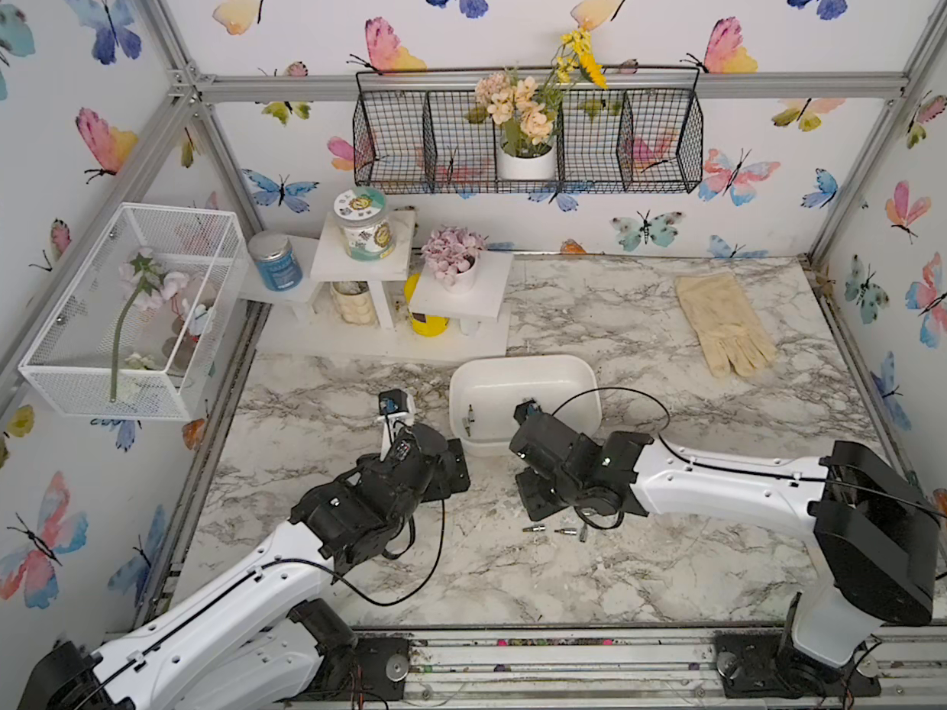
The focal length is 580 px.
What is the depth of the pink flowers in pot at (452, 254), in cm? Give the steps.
Edge pixels: (425, 243), (478, 264)
Actual size: about 8.7 cm
Size in pixels = sqrt((478 - 425)^2 + (264 - 243)^2) = 57 px
Depth = focal length * actual size / size in pixels = 580 * 8.7 / 57 = 88.5 cm
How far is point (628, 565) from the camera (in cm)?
84.0
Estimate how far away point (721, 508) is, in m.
0.532
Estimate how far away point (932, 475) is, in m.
0.950
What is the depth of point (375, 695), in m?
0.733
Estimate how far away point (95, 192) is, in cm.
77.2
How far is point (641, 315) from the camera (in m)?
1.138
